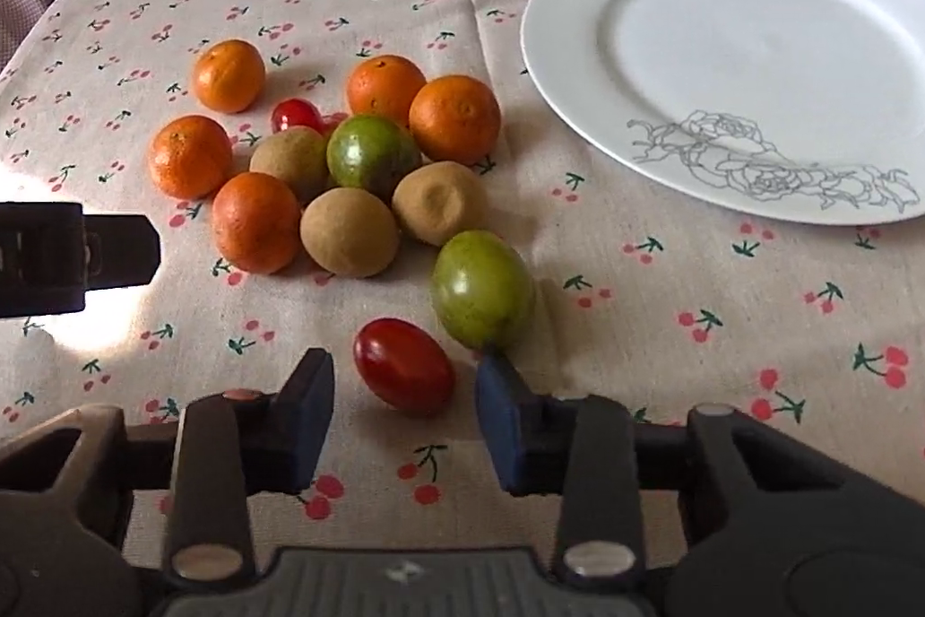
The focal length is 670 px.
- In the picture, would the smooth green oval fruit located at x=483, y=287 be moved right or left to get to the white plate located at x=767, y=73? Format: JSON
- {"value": "right"}
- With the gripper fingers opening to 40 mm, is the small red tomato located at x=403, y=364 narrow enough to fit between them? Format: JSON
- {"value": true}
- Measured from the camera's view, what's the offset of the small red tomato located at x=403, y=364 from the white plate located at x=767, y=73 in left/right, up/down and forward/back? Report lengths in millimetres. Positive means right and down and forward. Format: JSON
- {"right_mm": -141, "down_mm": 91, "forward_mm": -66}
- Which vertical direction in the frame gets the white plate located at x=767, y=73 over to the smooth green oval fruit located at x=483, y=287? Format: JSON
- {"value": "down"}
